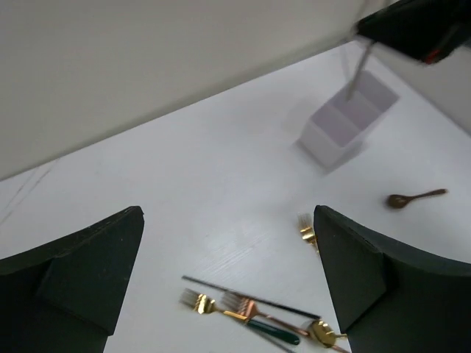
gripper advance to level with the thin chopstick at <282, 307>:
48 millimeters
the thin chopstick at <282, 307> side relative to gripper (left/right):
right
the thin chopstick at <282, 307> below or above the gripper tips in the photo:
below
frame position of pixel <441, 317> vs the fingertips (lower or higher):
lower
